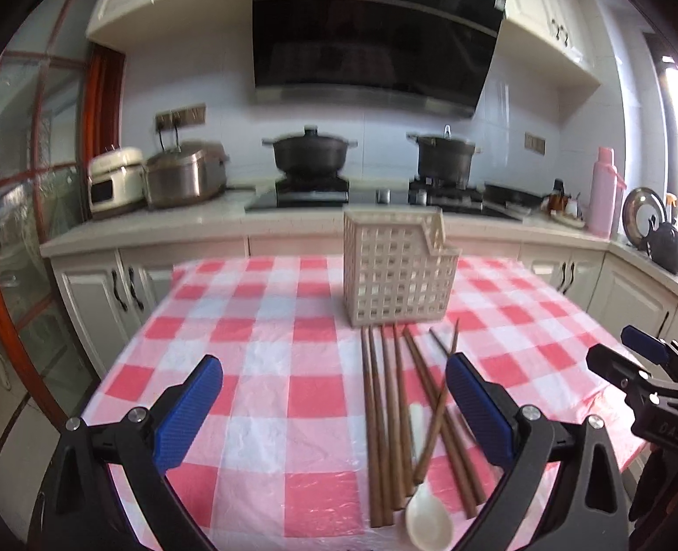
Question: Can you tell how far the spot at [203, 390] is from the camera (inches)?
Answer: 3.6in

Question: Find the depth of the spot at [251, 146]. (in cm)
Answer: 100.4cm

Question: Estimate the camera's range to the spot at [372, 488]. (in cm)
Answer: 15.7cm

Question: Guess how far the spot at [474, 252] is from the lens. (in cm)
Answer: 64.1cm

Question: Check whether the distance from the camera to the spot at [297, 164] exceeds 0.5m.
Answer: yes

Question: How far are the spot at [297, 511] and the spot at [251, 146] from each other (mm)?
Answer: 1170mm

